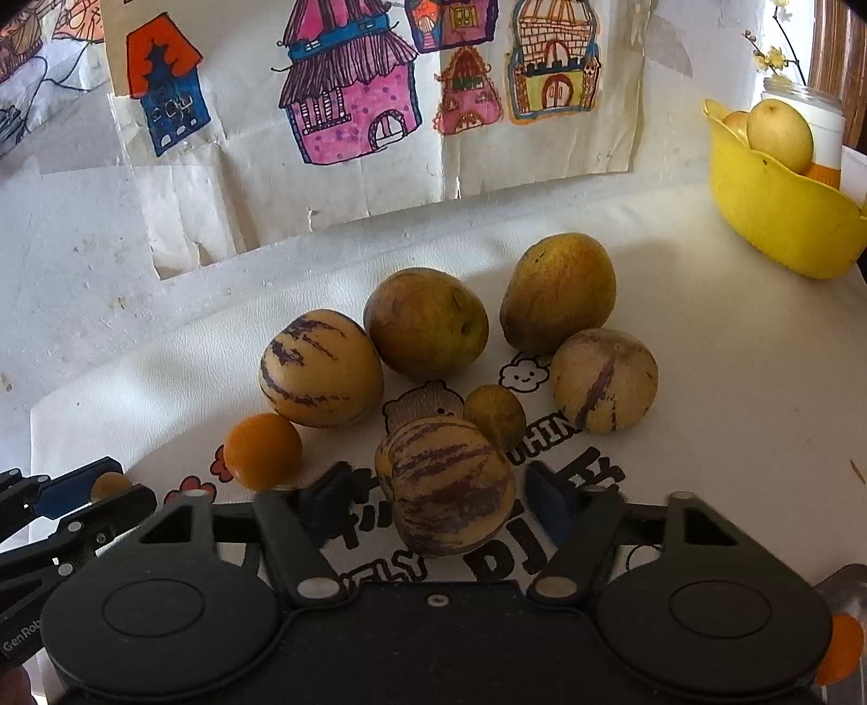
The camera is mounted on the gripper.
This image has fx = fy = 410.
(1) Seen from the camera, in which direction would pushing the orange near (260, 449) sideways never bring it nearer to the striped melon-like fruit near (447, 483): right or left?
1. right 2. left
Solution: 2
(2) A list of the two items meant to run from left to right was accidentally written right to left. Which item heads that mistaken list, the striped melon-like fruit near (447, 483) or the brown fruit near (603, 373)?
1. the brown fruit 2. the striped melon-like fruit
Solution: 1
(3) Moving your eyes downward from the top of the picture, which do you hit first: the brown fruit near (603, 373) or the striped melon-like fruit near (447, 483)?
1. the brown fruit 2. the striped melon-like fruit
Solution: 1
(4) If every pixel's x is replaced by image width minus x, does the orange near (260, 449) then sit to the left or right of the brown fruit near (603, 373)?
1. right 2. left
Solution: 1
